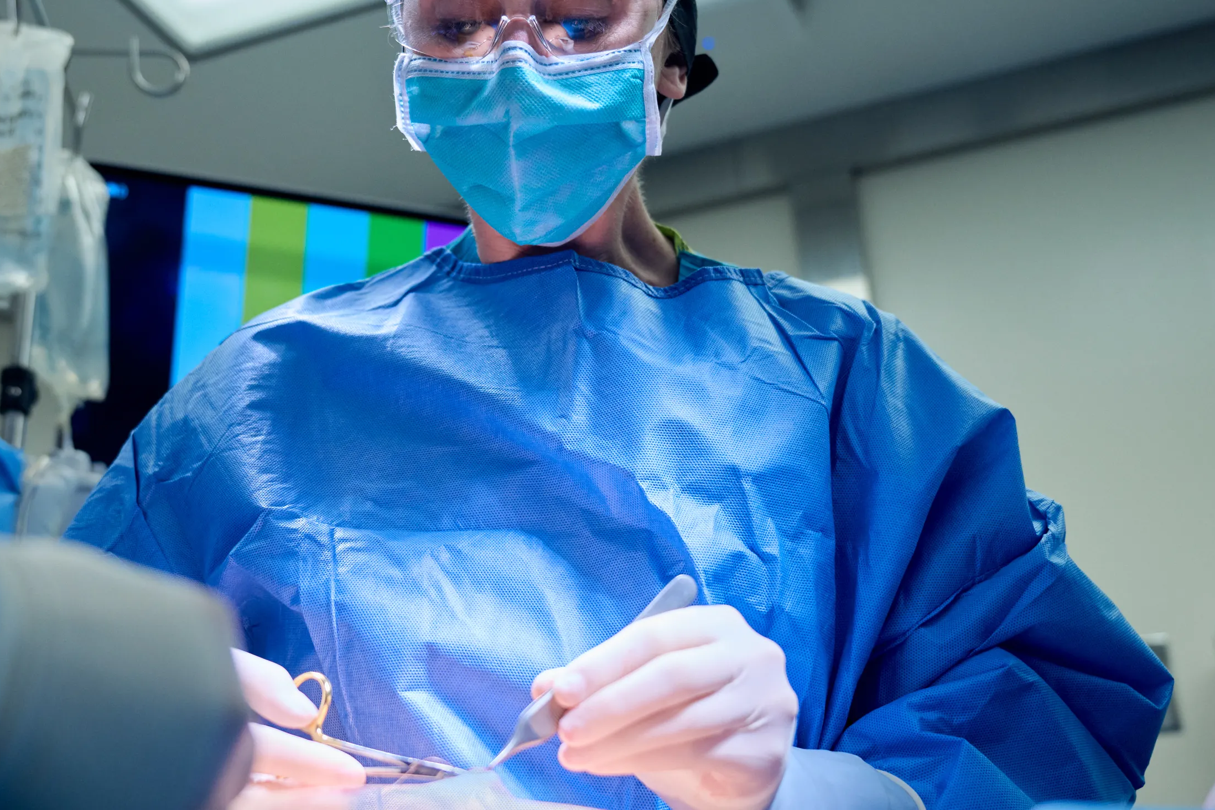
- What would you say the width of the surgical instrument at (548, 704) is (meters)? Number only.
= 0.010
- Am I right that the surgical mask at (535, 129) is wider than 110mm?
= Yes
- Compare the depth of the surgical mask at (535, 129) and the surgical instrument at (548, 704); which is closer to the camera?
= surgical instrument
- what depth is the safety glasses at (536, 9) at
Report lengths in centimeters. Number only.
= 100.4
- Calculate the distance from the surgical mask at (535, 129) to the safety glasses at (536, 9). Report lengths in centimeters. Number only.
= 7.2
